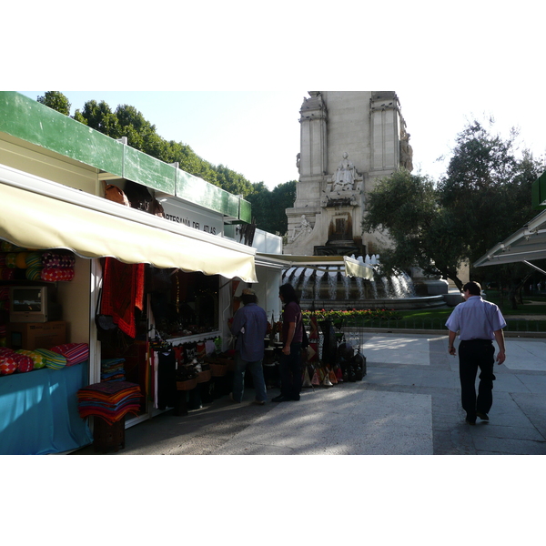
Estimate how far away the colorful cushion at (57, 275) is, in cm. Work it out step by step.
Edges: (40, 275), (74, 274)
Physical span ~ 37.3 cm
Span in the image = sqrt((74 - 40)**2 + (275 - 274)**2) = 34 px
Focal length ~ 430 px
Distance from the camera = focal length * physical span / span in the image = 430 * 37.3 / 34 = 471.7 cm
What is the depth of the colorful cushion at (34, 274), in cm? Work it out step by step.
Edges: (25, 273), (40, 273)
Physical span ~ 17.3 cm
Span in the image = 40 - 25 = 15 px
Distance from the camera = focal length * physical span / span in the image = 430 * 17.3 / 15 = 495.9 cm
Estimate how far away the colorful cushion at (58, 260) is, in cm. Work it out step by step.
Edges: (42, 259), (75, 259)
Physical span ~ 36.7 cm
Span in the image = 75 - 42 = 33 px
Distance from the camera = focal length * physical span / span in the image = 430 * 36.7 / 33 = 478.2 cm
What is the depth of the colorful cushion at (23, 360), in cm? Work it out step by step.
Edges: (19, 352), (19, 372)
Physical span ~ 20.1 cm
Span in the image = 372 - 352 = 20 px
Distance from the camera = focal length * physical span / span in the image = 430 * 20.1 / 20 = 432.1 cm
